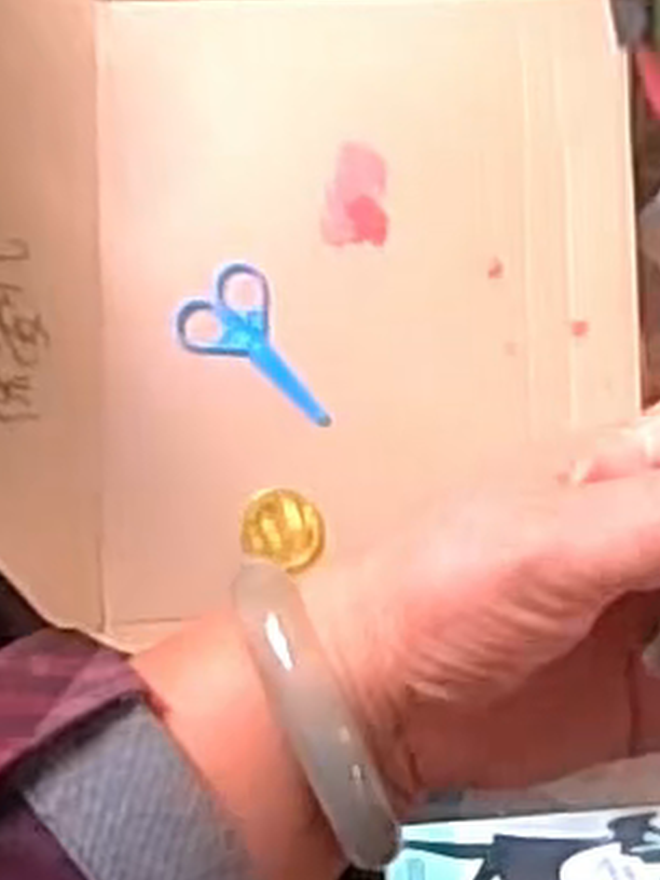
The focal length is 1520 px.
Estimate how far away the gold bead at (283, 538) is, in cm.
72.1
